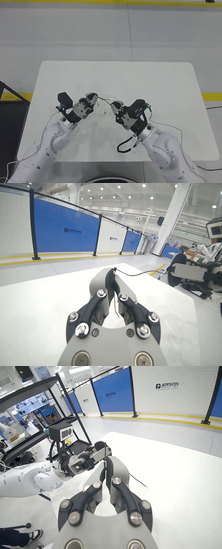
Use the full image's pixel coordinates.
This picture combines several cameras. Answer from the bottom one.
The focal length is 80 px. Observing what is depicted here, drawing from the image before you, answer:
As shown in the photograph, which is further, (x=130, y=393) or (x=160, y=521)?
(x=130, y=393)

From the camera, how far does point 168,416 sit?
1827 millimetres

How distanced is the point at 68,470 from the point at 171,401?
243.9cm

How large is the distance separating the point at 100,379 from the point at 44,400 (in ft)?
7.175

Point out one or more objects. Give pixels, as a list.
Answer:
- strap (105, 453)

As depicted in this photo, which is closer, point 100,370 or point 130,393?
point 130,393

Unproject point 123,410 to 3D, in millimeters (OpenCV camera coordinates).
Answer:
(516, -1557, 2679)

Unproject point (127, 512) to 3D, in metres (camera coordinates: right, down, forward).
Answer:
(0.014, 0.041, 0.061)

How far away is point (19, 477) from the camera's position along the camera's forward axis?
0.242 meters

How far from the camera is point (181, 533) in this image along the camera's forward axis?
19.2 centimetres

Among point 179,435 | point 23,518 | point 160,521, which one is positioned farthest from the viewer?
point 179,435

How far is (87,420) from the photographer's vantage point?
3.439 meters

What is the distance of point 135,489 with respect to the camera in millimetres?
312

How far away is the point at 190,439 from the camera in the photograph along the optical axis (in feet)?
4.032

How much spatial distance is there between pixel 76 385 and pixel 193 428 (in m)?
4.670

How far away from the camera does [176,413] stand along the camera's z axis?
1.749 m

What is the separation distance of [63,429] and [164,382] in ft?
7.893

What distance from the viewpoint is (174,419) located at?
5.519 feet
